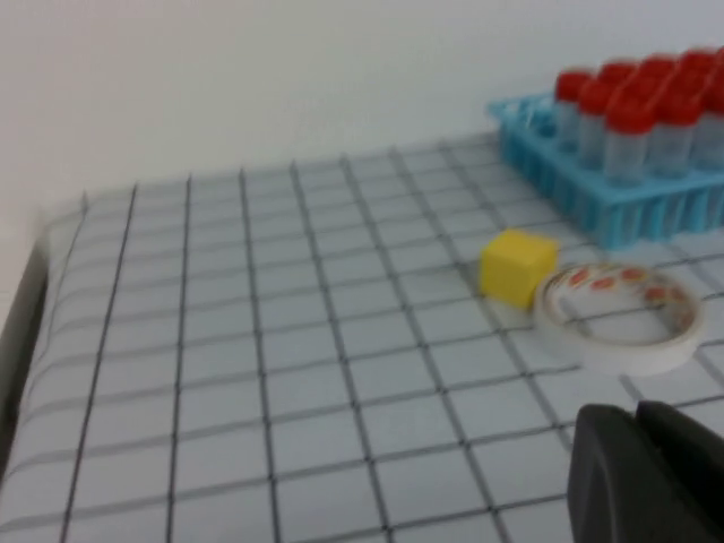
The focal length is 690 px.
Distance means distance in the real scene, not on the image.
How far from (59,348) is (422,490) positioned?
243 millimetres

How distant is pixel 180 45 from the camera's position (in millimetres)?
553

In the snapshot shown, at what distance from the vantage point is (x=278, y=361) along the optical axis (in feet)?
1.300

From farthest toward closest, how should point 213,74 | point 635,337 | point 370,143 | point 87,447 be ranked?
point 370,143 → point 213,74 → point 635,337 → point 87,447

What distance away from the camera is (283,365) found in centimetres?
39.2

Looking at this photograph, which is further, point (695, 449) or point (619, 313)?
point (619, 313)

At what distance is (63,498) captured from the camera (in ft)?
1.064

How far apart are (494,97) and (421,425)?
15.28 inches

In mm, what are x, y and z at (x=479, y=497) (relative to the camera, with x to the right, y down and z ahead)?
(51, 99, 310)

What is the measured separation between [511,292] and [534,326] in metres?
0.026

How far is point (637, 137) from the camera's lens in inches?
16.71

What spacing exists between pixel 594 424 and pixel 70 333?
0.394 meters

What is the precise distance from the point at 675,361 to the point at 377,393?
6.23 inches

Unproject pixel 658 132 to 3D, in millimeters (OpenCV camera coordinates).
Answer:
(184, -90, 434)

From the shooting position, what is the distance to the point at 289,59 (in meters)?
0.577

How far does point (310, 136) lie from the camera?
617mm

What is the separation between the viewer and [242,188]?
592mm

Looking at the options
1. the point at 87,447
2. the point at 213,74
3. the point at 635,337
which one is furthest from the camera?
the point at 213,74

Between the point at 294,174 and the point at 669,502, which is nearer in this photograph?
the point at 669,502

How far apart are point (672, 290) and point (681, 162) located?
0.305 ft

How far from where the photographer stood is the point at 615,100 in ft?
1.400

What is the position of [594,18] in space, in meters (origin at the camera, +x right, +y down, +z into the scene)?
(0.205, -0.230, 0.618)

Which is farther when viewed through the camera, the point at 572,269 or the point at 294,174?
the point at 294,174
